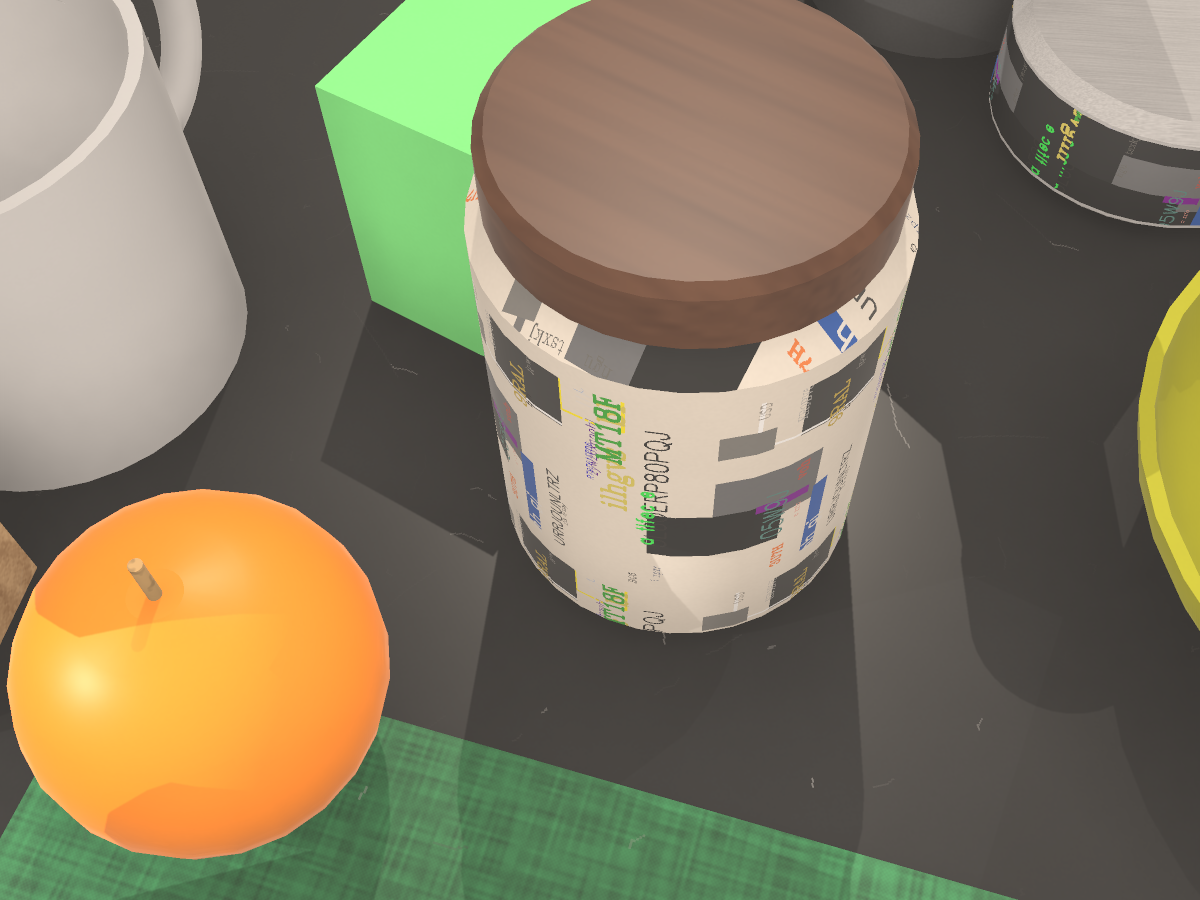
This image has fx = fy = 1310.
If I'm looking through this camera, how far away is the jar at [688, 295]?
18.4 cm.
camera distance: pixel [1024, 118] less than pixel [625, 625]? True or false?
False.
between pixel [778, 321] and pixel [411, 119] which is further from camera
Pixel [411, 119].
